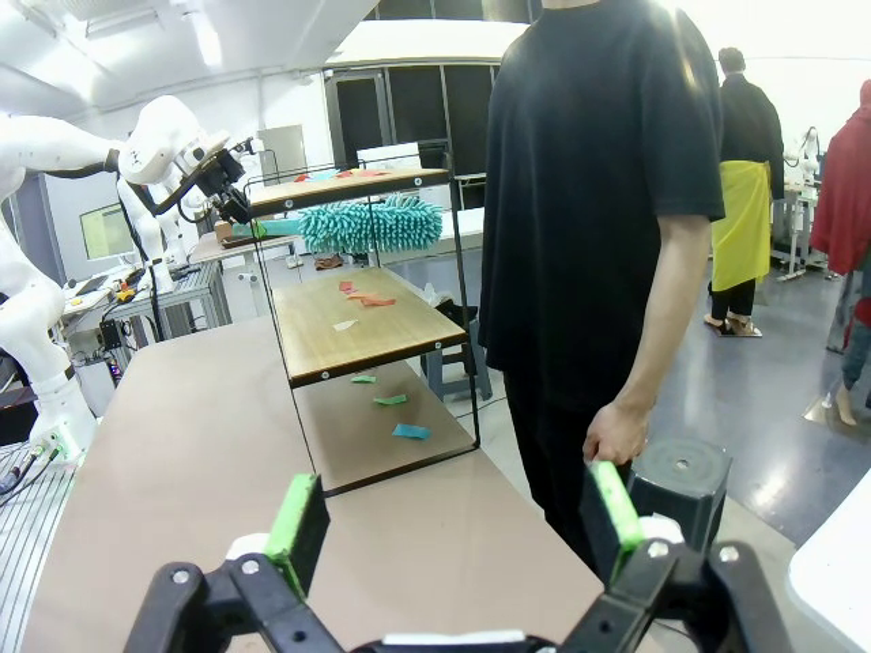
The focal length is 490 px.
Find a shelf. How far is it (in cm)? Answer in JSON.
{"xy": [381, 340], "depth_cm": 55.6}
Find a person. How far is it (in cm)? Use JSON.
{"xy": [598, 204], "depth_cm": 58.6}
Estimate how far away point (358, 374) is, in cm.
85.0
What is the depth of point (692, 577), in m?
0.087
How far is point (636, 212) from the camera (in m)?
0.570
